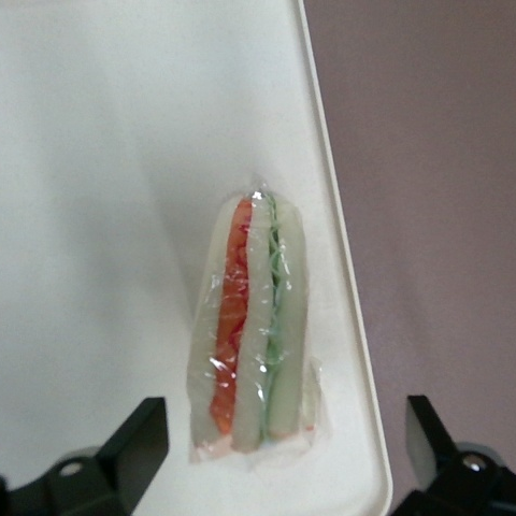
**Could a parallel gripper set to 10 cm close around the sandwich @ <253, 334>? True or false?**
True.

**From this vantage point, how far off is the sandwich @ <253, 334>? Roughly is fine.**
18 cm.

